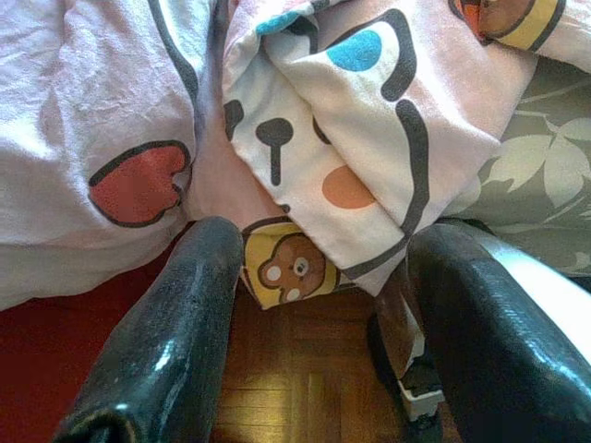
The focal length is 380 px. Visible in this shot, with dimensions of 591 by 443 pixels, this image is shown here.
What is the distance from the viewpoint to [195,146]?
0.216 m

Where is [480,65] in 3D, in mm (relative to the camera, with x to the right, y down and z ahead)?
(99, -82, 195)

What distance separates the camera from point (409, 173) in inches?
7.96

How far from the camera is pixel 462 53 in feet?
0.632

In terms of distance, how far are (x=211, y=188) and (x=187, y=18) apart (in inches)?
3.66

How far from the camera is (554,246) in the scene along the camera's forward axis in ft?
1.051

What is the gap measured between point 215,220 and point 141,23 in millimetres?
142

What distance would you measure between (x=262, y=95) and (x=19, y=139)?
0.382 ft

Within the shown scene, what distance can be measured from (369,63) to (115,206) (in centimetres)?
15.5

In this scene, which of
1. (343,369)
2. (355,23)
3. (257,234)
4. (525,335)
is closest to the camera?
(525,335)

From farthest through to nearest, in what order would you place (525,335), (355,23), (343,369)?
(343,369) → (355,23) → (525,335)

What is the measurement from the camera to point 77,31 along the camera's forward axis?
0.179 metres

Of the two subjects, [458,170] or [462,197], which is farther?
[462,197]

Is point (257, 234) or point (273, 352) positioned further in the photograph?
point (273, 352)

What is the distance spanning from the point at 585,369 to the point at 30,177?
0.695ft

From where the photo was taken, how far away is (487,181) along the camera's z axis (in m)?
0.238

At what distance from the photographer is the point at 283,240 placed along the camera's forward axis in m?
0.234

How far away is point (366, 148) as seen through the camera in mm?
197

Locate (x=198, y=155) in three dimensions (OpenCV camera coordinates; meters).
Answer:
(-0.056, -0.038, 0.219)

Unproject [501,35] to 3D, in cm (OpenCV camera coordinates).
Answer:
(11.1, -9.9, 19.6)

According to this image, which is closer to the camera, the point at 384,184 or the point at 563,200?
the point at 384,184

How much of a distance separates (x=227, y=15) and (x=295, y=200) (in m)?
0.107

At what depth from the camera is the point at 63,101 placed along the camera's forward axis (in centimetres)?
17.7
